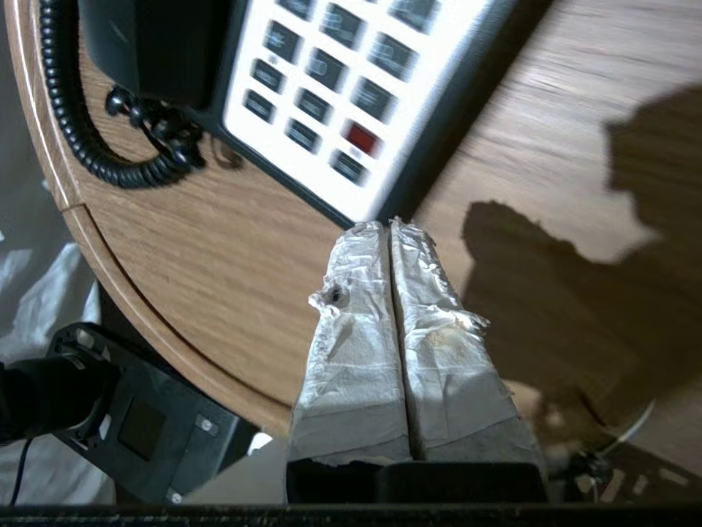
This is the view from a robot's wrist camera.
point (x=139, y=436) vs point (x=140, y=47) closest - point (x=140, y=47)
the keys at (x=328, y=81) z-depth - 15 centimetres
range to point (x=374, y=214) - 16 centimetres
